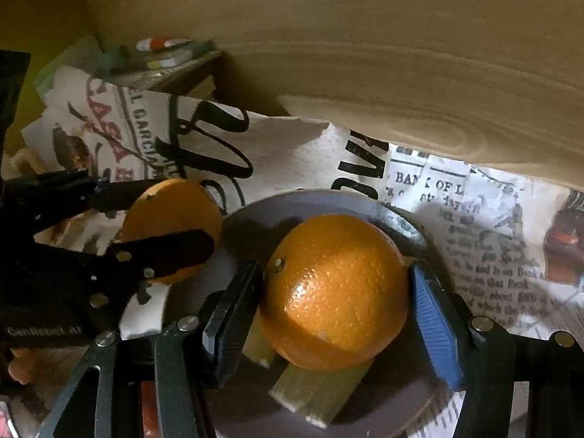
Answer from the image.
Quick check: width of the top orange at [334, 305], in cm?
Around 5.2 cm
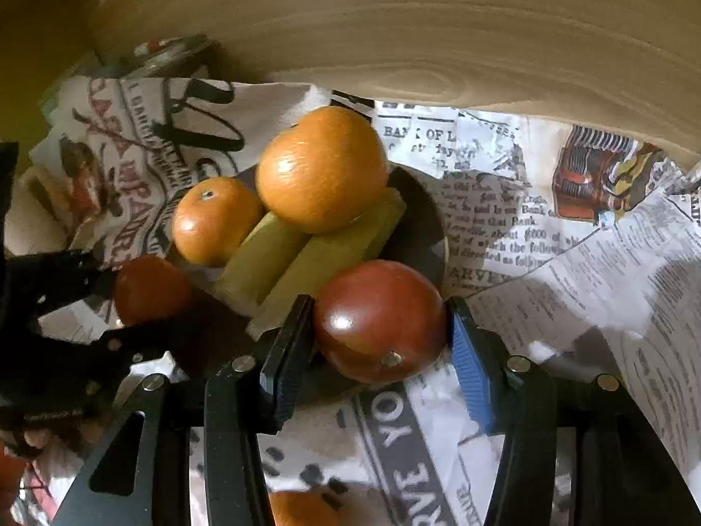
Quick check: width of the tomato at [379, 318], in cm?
Around 4.6 cm
